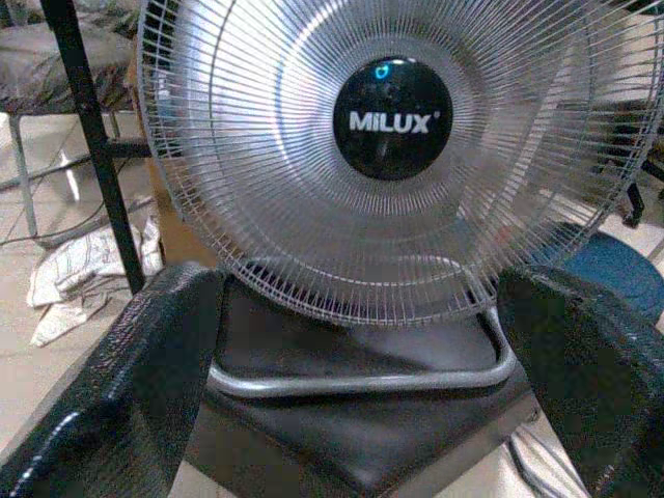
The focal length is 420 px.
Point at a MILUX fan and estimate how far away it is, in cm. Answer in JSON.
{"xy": [390, 155], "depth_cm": 33.4}
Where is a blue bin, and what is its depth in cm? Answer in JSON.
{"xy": [612, 270], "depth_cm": 72.7}
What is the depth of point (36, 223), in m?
1.14
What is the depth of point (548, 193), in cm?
36.8
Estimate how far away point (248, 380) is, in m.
0.48
